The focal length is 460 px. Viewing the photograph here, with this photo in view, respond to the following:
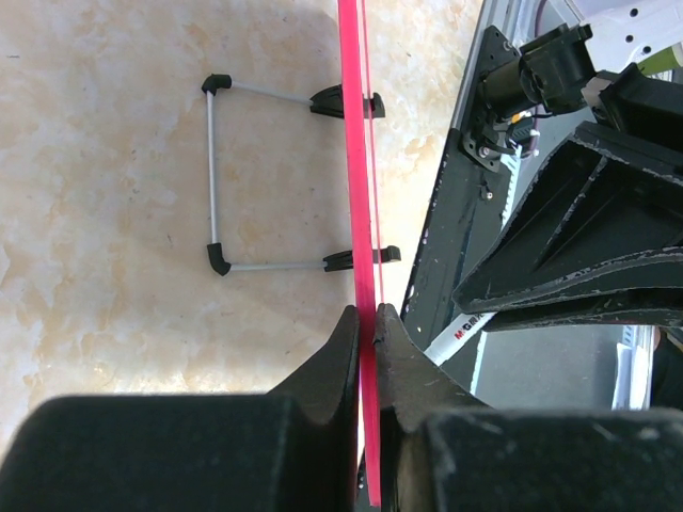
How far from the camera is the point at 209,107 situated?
36.8 cm

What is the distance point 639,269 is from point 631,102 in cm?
5.6

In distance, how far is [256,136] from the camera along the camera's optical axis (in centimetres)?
39.1

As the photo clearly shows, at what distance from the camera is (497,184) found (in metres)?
0.57

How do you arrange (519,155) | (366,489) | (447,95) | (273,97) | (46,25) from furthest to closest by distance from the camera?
(519,155), (447,95), (273,97), (46,25), (366,489)

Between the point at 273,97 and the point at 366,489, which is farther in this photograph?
the point at 273,97

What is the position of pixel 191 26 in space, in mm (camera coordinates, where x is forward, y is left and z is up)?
(368, 117, 181)

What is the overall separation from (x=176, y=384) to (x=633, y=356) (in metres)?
0.71

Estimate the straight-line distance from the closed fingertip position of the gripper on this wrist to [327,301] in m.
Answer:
0.27

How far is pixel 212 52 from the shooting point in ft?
1.23

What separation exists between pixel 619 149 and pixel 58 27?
347 millimetres

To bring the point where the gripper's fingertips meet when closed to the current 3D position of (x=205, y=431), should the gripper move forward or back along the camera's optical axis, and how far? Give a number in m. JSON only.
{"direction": "back", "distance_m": 0.116}

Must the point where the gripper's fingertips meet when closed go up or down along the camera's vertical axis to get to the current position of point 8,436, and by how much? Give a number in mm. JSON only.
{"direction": "down", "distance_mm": 87}

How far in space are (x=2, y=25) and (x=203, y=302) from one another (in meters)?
0.21

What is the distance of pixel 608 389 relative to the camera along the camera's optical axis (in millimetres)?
684

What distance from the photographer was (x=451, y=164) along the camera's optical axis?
530mm

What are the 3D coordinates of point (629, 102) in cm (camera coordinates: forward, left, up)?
(14.7, -9.6, 5.1)

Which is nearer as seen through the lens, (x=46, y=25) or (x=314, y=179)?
(x=46, y=25)

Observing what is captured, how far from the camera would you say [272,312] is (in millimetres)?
384

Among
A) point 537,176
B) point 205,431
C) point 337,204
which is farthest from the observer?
point 337,204

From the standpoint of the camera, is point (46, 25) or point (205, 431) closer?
point (205, 431)

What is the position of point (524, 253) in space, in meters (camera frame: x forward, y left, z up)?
(0.176, -0.072, 0.001)

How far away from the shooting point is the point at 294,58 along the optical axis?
42.0cm

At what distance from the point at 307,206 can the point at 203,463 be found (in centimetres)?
38.7

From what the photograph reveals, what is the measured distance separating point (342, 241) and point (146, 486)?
0.40 meters

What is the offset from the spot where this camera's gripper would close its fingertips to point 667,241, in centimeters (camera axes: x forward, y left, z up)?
(-1.3, -9.2, 2.4)

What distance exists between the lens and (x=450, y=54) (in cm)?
55.4
